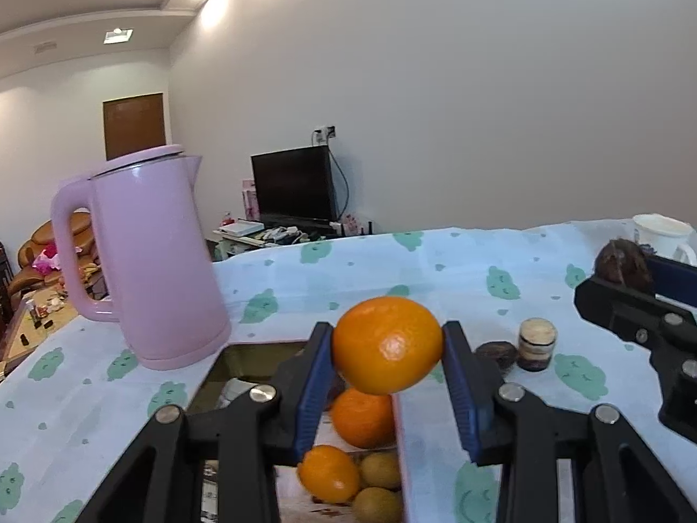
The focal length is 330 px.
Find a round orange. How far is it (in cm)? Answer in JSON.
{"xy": [386, 344], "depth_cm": 10.1}
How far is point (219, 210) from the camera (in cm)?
290.3
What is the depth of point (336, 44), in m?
1.640
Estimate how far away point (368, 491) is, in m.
0.148
